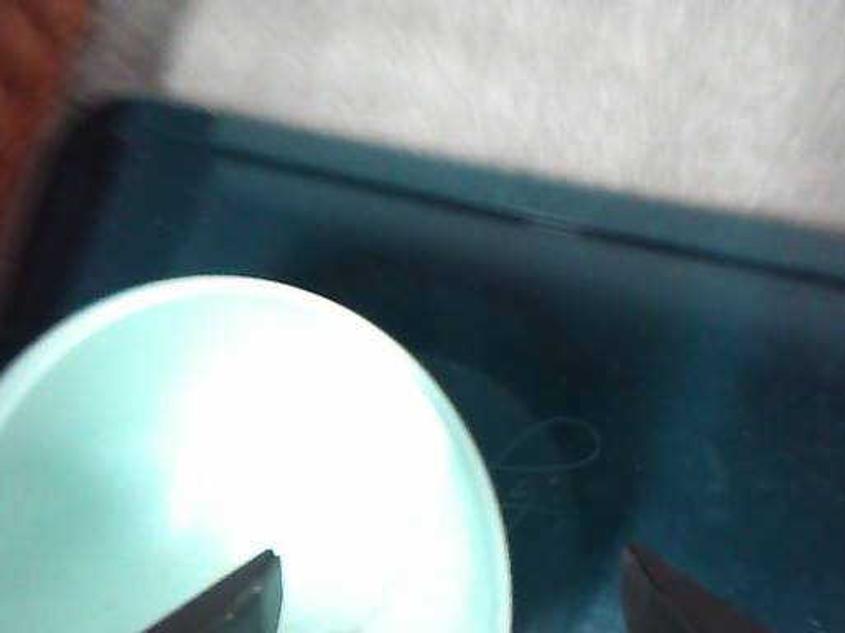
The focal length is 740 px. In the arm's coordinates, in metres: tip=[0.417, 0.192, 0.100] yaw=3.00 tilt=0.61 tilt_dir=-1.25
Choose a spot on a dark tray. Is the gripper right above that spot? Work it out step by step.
Dark tray: pixel (722, 391)
Where the gripper would land: (481, 565)
Offset right in the image: about 0.047 m
Offset up in the image: about 0.039 m
Image right, in the arm's axes = (cos(yaw), sin(yaw)) = (cos(3.00), sin(3.00)) = (-0.990, 0.141)
Image up, in the arm's axes = (-sin(yaw), cos(yaw)) = (-0.141, -0.990)
Move = offset right * image right + offset up * image up = 0.047 * (-0.990, 0.141) + 0.039 * (-0.141, -0.990) = (-0.052, -0.032) m
Target = tip + move = (0.417, 0.192) + (-0.052, -0.032) = (0.365, 0.160) m
Distance to move = sqrt((-0.052)^2 + (-0.032)^2) = 0.061 m
Lined up (within 0.02 m)? 0.061 >= 0.02, so no
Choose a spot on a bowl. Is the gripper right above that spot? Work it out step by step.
Bowl: pixel (198, 424)
Where the gripper would land: (481, 565)
Offset right in the image: about -0.079 m
Offset up in the image: about 0.031 m
Image right, in the arm's axes = (cos(yaw), sin(yaw)) = (cos(3.00), sin(3.00)) = (-0.990, 0.141)
Image up, in the arm's axes = (-sin(yaw), cos(yaw)) = (-0.141, -0.990)
Move = offset right * image right + offset up * image up = -0.079 * (-0.990, 0.141) + 0.031 * (-0.141, -0.990) = (0.074, -0.042) m
Target = tip + move = (0.417, 0.192) + (0.074, -0.042) = (0.491, 0.150) m
Distance to move = sqrt(0.074^2 + (-0.042)^2) = 0.085 m
Lined up (within 0.02 m)? 0.085 >= 0.02, so no
